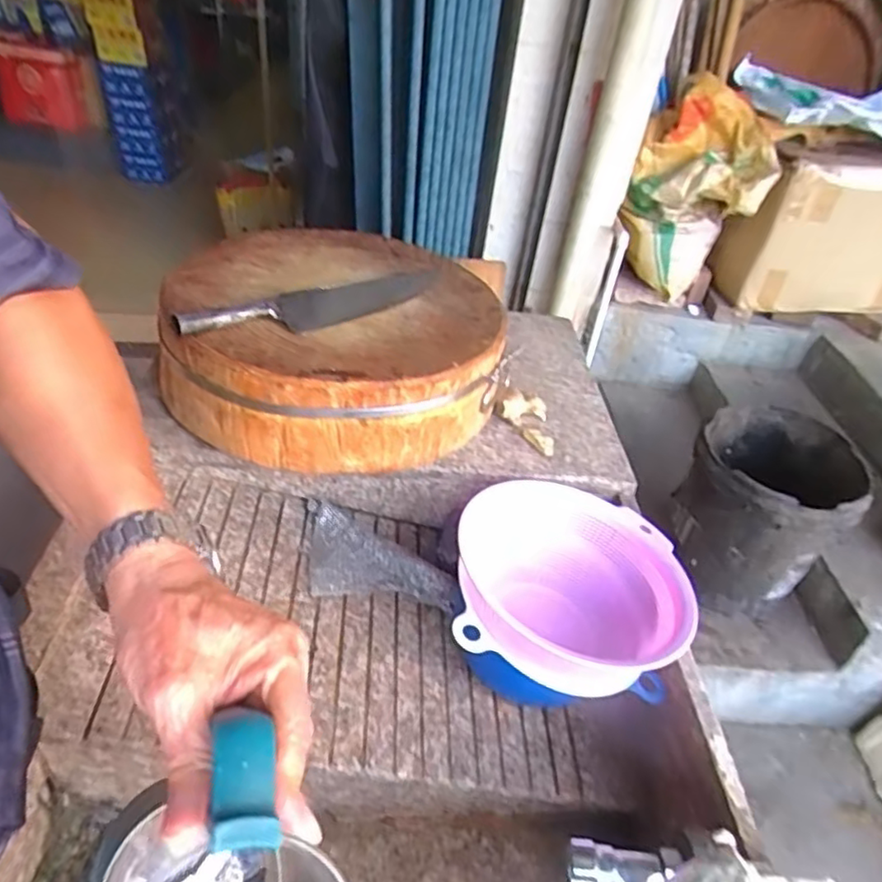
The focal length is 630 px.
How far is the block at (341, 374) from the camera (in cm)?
77.2
